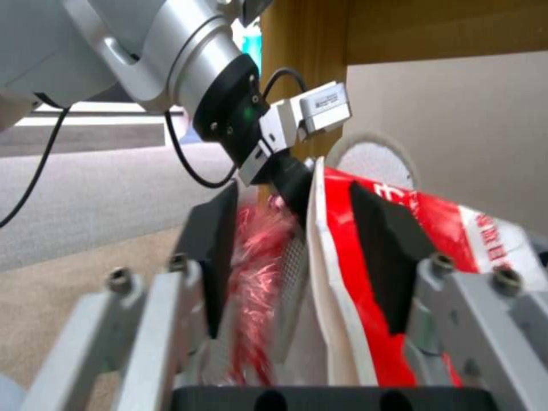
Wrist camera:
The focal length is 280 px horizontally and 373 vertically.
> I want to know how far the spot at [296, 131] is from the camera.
0.205 meters
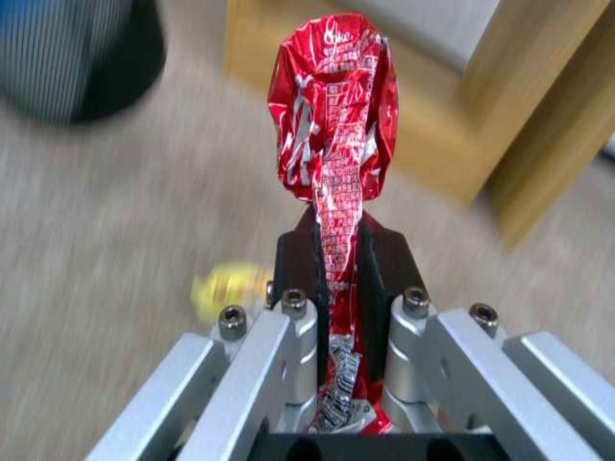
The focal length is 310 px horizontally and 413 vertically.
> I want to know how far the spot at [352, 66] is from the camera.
0.119 meters
